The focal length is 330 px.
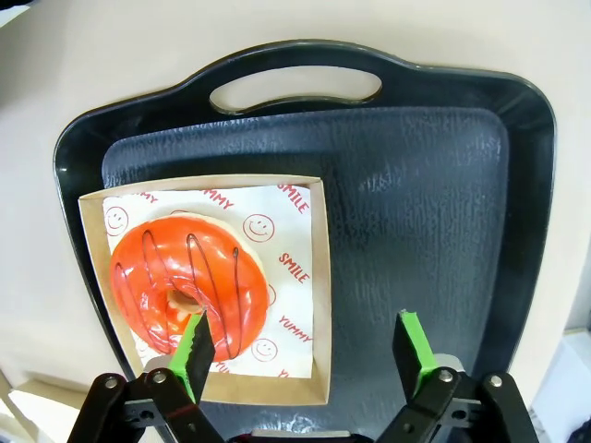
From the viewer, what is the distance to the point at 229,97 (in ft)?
0.533

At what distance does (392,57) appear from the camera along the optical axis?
132 millimetres

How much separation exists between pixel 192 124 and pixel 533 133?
19.1 cm

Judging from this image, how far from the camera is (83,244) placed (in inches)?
6.96

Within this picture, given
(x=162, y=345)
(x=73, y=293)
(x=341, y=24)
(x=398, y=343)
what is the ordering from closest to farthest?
(x=398, y=343) → (x=341, y=24) → (x=162, y=345) → (x=73, y=293)

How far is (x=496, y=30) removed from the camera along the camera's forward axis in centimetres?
14.6

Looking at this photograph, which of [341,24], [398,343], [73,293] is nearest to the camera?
[398,343]

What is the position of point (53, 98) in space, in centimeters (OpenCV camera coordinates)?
(-16.1, -8.7, 16.8)

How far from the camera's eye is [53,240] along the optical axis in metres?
0.205

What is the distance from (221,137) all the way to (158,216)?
0.054 meters

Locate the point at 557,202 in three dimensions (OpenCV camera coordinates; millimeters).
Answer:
(182, -19, 183)

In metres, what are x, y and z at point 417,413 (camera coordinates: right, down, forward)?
(0.033, 0.050, 0.077)

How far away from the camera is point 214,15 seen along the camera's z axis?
152mm

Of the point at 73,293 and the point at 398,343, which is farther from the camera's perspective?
the point at 73,293

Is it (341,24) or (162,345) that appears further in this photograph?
(162,345)

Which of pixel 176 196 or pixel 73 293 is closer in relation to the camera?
pixel 176 196

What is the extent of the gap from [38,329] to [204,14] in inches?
11.91

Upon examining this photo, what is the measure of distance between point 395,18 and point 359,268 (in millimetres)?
145

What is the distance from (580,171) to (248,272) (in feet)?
0.765

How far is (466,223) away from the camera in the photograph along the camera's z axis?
0.610ft

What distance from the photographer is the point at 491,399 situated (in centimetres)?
7.9

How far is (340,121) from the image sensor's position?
0.168 metres

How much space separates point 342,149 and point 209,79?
0.077m
